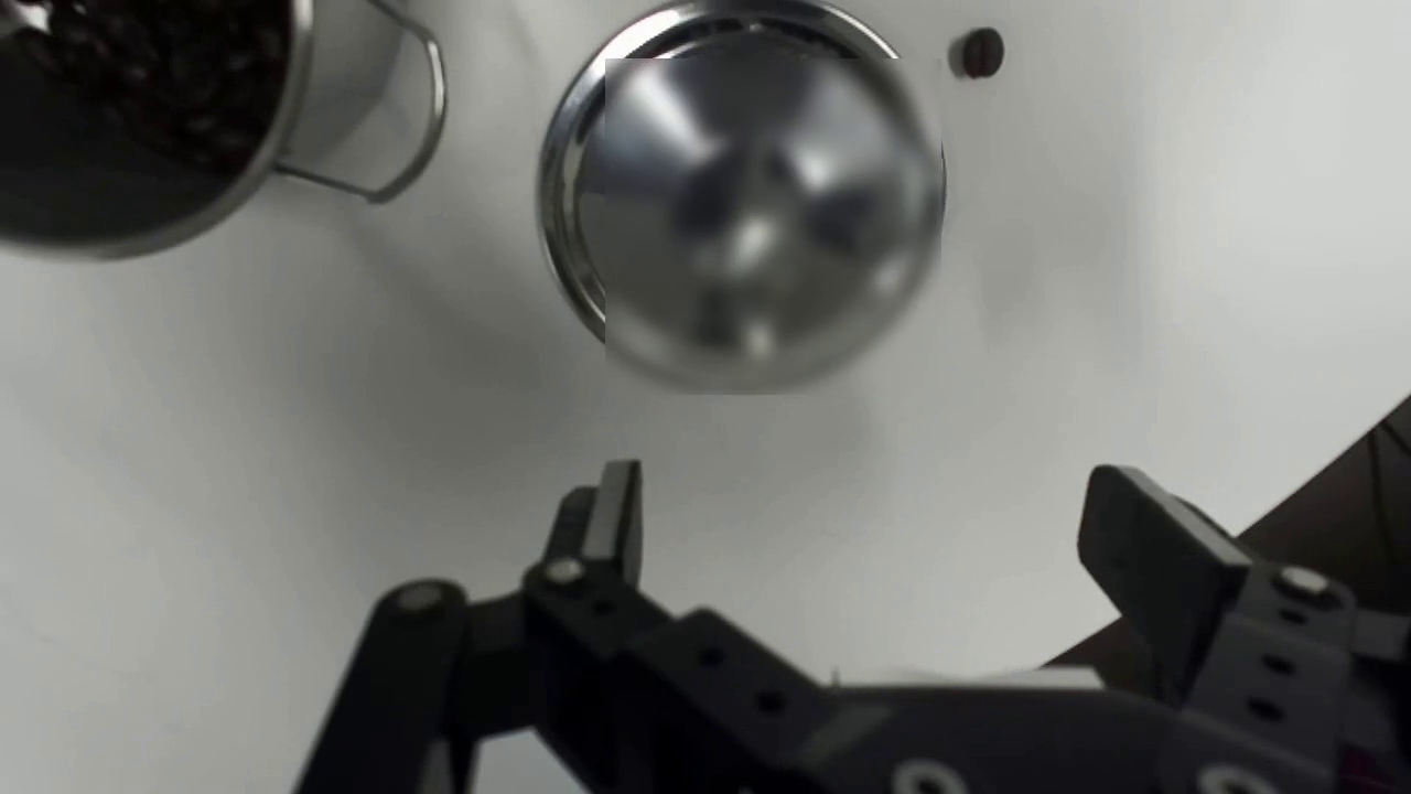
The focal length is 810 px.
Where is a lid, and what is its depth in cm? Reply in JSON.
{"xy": [743, 186], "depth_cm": 19.8}
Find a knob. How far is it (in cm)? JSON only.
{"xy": [751, 238], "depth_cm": 20.3}
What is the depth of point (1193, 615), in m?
0.128
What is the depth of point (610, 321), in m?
0.215
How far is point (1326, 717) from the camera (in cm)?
8.4
